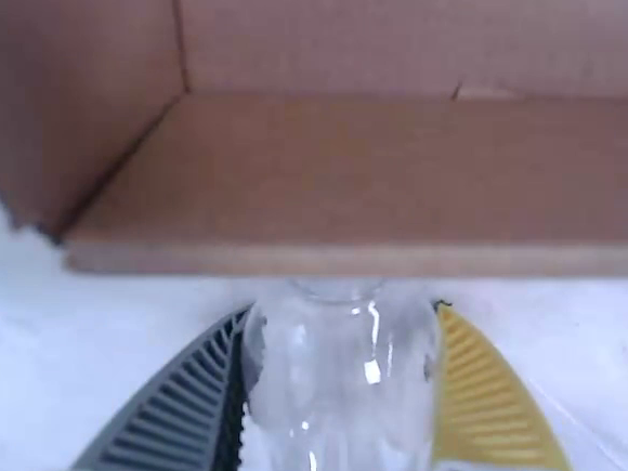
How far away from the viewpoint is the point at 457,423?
0.086m

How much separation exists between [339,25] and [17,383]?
0.131m

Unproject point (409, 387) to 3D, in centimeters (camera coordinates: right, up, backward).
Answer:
(2.2, -3.4, -11.0)

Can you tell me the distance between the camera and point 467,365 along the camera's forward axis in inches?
3.97

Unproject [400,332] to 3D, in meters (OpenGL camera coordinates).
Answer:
(0.020, -0.023, -0.114)

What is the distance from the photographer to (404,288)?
0.381 feet

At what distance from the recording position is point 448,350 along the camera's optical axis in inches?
4.13

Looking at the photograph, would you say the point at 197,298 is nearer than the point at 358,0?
No

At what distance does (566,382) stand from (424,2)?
0.358ft

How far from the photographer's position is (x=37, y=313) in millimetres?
129

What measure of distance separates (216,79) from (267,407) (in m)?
0.071

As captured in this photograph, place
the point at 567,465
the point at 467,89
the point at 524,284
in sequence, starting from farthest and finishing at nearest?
1. the point at 524,284
2. the point at 467,89
3. the point at 567,465

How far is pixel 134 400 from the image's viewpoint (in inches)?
3.63

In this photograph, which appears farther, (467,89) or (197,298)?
(197,298)

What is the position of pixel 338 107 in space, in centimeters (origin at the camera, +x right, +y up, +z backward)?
(0.4, 2.3, -9.0)

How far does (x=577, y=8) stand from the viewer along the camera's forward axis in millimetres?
89

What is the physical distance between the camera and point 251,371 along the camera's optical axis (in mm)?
109

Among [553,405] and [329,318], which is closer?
[329,318]

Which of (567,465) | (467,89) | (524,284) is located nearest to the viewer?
(567,465)

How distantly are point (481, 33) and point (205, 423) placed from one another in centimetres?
8.7

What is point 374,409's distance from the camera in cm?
10.9
